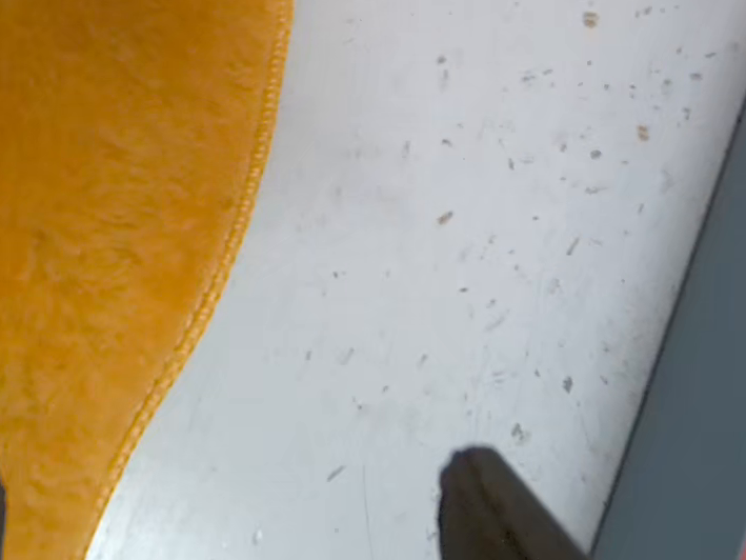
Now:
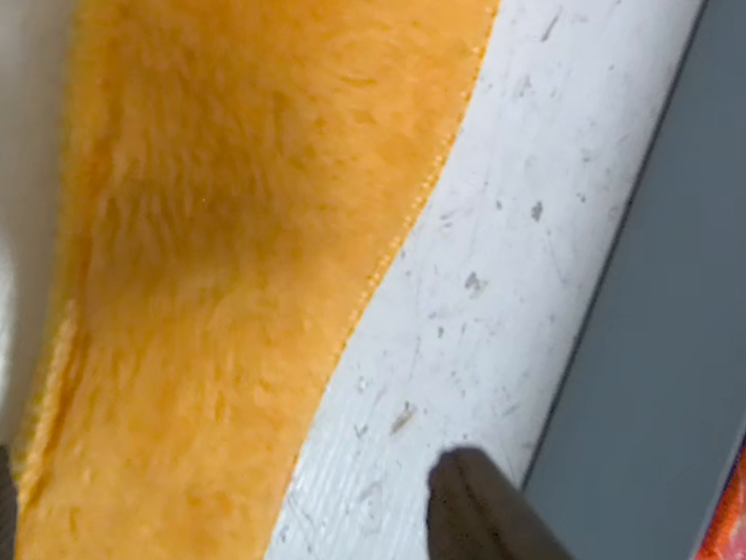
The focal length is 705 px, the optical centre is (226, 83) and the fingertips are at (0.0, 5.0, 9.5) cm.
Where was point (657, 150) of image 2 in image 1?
[664, 352]
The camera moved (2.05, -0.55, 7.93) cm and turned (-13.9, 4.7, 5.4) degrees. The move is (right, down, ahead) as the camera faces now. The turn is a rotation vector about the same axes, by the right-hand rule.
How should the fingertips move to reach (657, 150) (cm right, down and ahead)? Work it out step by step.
Same point in image 1: (664, 352)
Lens distortion: small
Without the rotation = (664, 352) rotated by (13.9, -4.7, -5.4) degrees = (581, 127)
Shift in x = 581 − 657 = -76 px
Pixels from centre = 581 − 226 = 355 px
Depth = (focal length × move right − pixels from centre × move ahead) / shift = (705 × 2.05 − 355 × 7.93) / (-76) = (1445.25 − 2815.15) / (-76) = -1369.9 / (-76) = 18.0 cm
Right of the camera = (x − centre x) × depth / focal length = (657 − 226) × 18.0 / 705 = 11.0 cm
Down from the camera = (y − centre y) × depth / focal length = (150 − 83) × 18.0 / 705 = 1.7 cm
Offset = (right, down, depth) − fingertips = (11.0, 1.7, 18.0) − (0.0, 5.0, 9.5) = (11.0, -3.3, 8.5) cm
Between the fingers? no
